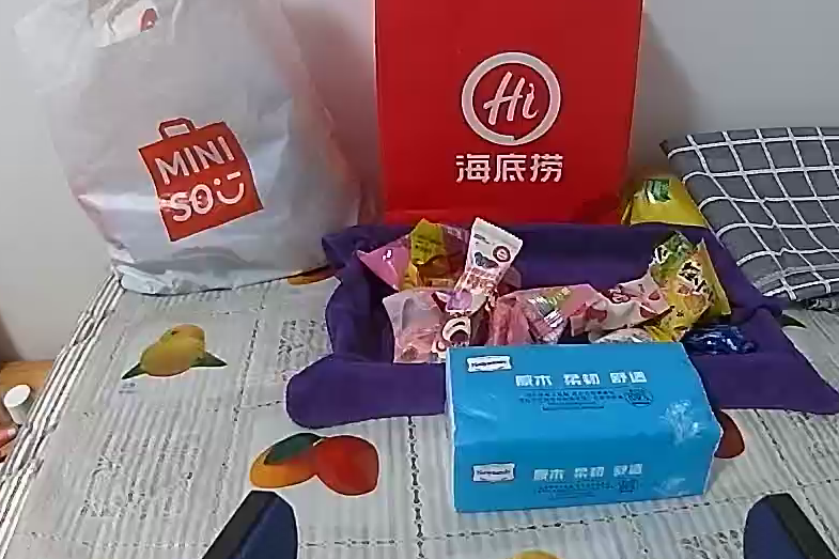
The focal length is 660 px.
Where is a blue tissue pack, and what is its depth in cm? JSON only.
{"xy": [605, 420], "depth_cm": 35.8}
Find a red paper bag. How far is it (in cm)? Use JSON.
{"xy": [505, 63], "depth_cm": 51.5}
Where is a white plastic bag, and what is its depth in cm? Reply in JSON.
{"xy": [189, 125], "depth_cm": 45.5}
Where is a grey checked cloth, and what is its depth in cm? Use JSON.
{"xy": [830, 217], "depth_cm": 64.6}
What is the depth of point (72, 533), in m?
0.321
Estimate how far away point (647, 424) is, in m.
0.358
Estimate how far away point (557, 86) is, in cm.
53.3
